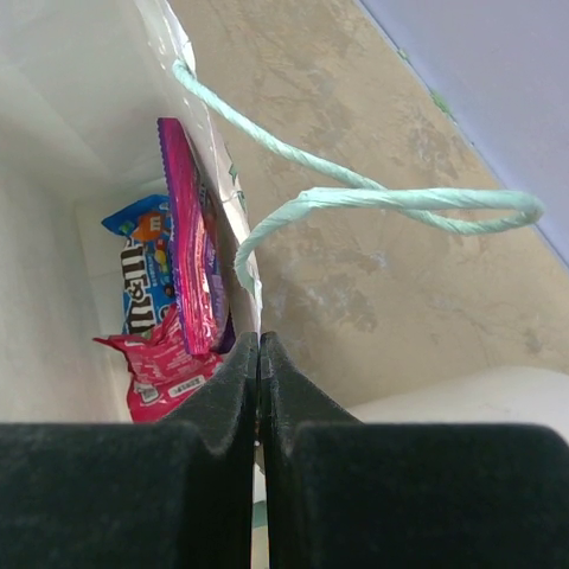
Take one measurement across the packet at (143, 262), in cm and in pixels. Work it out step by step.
Real size ≈ 10.1 cm
Endpoints: (133, 203), (154, 326)
Size in the image = √((154 − 133)² + (326 − 203)²) = 125 px
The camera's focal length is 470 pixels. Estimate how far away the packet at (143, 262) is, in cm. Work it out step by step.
Distance from the camera = focal length × real size / size in the image = 470 × 10.1 / 125 = 38.0 cm
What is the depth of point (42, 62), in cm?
21.1
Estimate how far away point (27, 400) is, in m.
0.243
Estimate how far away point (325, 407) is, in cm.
8.6
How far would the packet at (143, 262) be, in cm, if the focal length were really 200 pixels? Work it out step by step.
Distance from the camera = focal length × real size / size in the image = 200 × 10.1 / 125 = 16.2 cm
